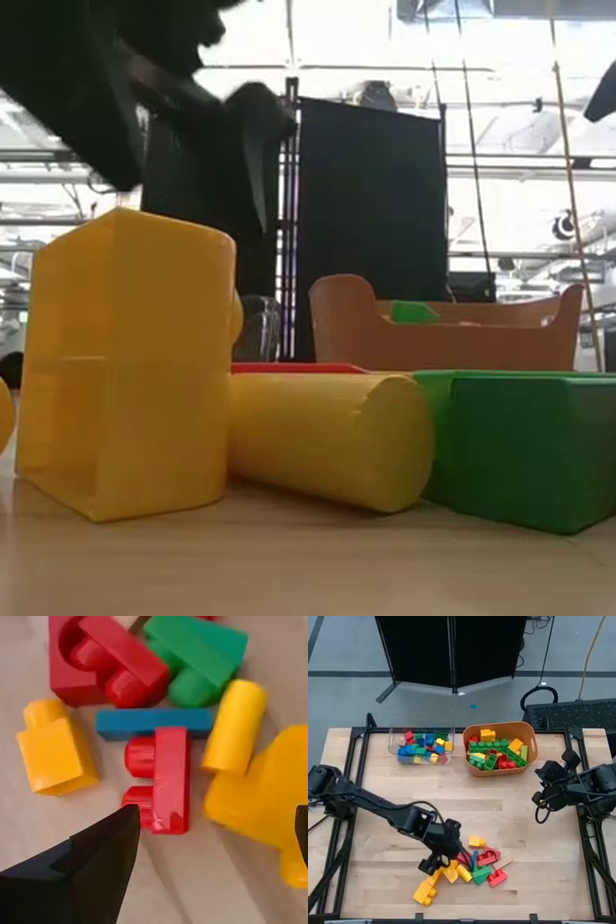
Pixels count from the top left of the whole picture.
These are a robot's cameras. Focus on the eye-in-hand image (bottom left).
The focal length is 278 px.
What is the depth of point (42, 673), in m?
0.20
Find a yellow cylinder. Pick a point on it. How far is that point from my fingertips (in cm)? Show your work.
Where the fingertips would meet: at (220, 821), depth ~ 11.0 cm
Yellow cylinder: at (234, 713), depth ~ 17.0 cm
Forward = object depth - fingertip depth = 17.0 - 11.0 = 6.0 cm
Right of the fingertips ~ 1.4 cm
Down from the fingertips ~ -5.5 cm
Total distance = sqrt(forward**2 + right**2 + down**2) = sqrt(6.0**2 + 1.4**2 + (-5.5)**2) = 8.3 cm
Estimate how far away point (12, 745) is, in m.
0.19
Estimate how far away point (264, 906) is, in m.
0.18
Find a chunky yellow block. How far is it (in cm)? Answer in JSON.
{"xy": [291, 783], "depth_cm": 13.2}
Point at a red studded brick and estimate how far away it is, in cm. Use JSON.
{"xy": [162, 778], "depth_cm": 15.8}
